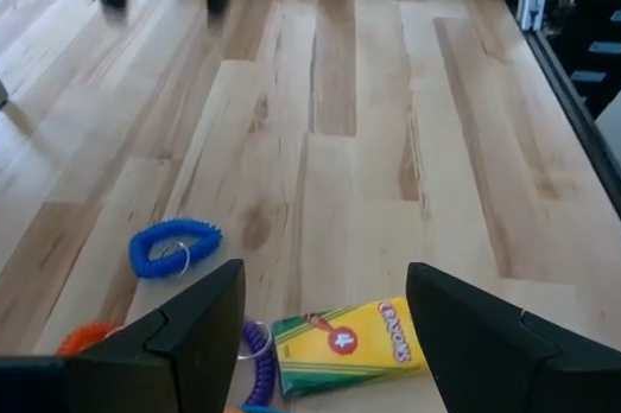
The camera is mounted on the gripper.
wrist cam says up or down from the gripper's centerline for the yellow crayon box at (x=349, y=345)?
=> For pointing at the yellow crayon box at (x=349, y=345), the required shift in the wrist image is down.
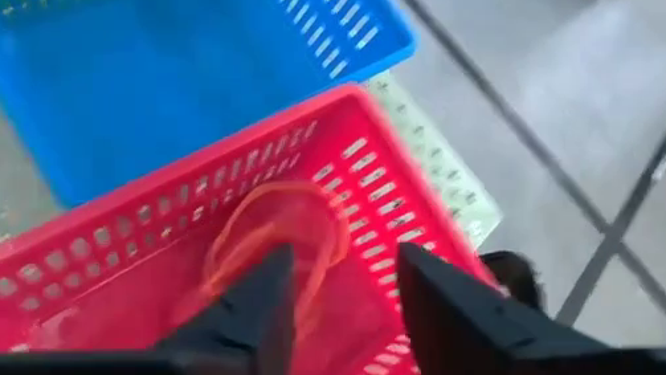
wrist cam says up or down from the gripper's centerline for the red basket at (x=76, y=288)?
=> For pointing at the red basket at (x=76, y=288), the required shift in the wrist image is down.
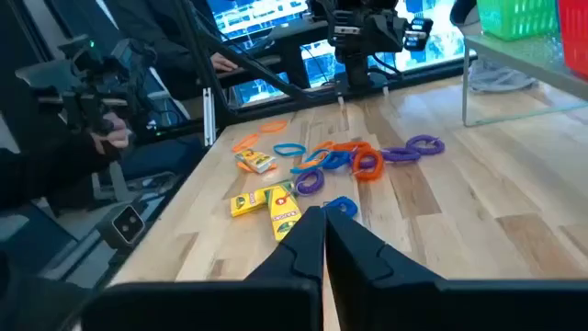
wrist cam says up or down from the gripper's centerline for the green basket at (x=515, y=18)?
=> For pointing at the green basket at (x=515, y=18), the required shift in the wrist image is up.
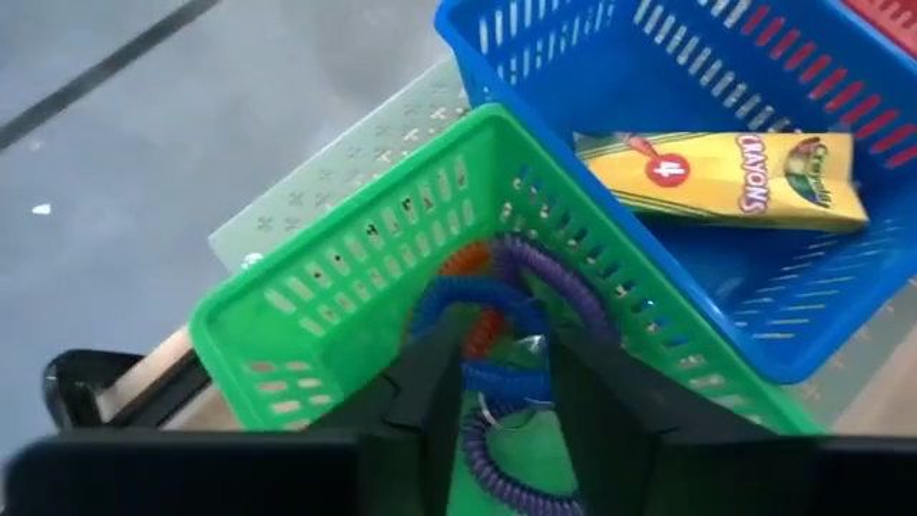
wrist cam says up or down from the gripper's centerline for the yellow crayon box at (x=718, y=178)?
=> For pointing at the yellow crayon box at (x=718, y=178), the required shift in the wrist image is up.
